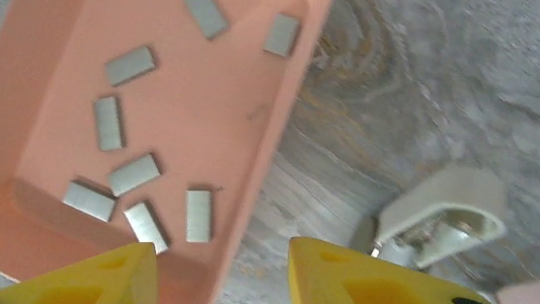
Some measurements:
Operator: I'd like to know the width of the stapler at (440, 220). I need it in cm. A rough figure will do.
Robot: about 3 cm
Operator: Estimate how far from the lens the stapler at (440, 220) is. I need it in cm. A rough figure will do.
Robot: about 14 cm
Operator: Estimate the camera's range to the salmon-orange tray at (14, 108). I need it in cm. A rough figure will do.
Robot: about 20 cm
